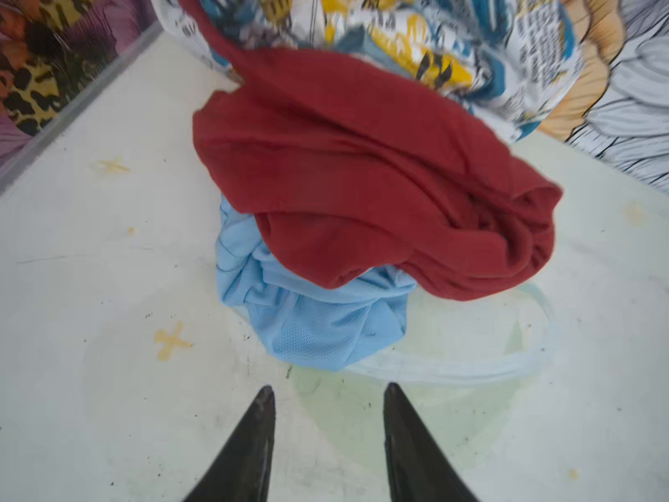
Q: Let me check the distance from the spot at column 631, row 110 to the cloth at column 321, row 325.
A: Around 0.398 m
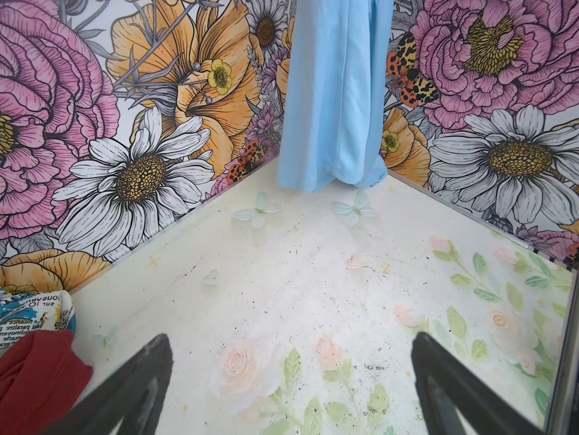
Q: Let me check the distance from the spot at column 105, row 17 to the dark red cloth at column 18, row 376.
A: Around 0.455 m
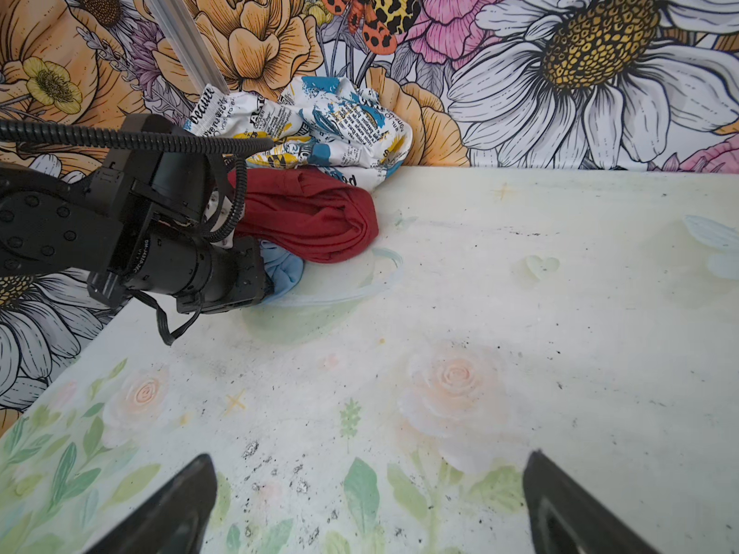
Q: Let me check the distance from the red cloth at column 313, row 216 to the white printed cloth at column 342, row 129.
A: Around 0.151 m
